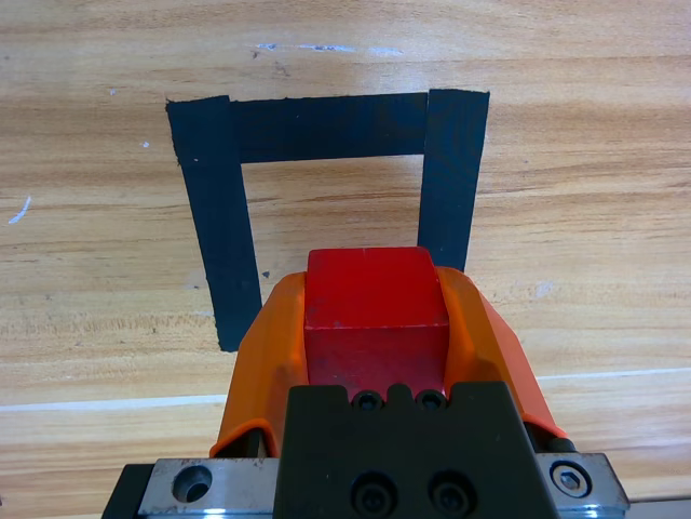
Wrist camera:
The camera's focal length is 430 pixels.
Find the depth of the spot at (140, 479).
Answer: 74 mm
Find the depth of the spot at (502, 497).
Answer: 61 mm
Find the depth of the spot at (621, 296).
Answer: 180 mm
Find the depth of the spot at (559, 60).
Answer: 131 mm
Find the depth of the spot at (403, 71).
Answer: 131 mm
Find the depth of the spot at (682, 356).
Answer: 201 mm
